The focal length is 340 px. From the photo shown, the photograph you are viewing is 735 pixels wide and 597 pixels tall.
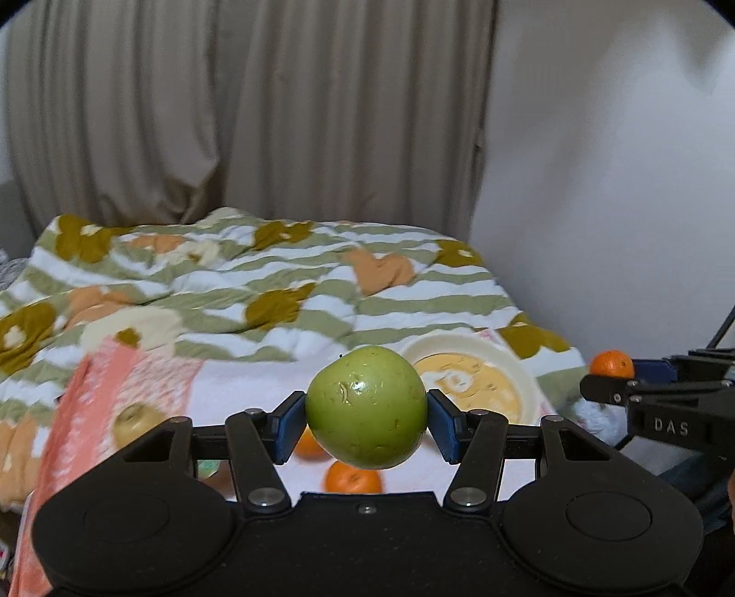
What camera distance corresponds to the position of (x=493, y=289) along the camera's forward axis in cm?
102.9

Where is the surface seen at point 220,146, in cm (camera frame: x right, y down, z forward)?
(-59.7, -70.3, 116.7)

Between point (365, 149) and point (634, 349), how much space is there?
1255mm

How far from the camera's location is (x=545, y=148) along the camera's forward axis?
0.943 meters

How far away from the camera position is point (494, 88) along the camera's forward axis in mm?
1126

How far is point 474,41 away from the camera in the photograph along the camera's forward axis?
103.2 cm

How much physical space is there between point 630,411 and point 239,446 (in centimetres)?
18.1

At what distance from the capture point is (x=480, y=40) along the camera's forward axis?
1.023 m

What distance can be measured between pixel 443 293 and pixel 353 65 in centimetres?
96.3

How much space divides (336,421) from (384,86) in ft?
4.732

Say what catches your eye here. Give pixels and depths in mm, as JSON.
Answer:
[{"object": "green apple", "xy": [366, 407], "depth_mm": 124}, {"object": "yellowish apple", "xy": [133, 420], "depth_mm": 282}]

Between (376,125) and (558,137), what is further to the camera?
(376,125)

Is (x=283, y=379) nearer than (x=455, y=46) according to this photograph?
Yes

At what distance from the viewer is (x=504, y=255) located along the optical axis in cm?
126.7

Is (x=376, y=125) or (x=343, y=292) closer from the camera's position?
(x=343, y=292)

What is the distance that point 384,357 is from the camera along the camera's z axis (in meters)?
0.138

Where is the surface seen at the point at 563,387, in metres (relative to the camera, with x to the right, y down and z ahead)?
(0.416, 0.144, 0.637)

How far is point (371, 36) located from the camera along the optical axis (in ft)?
3.329
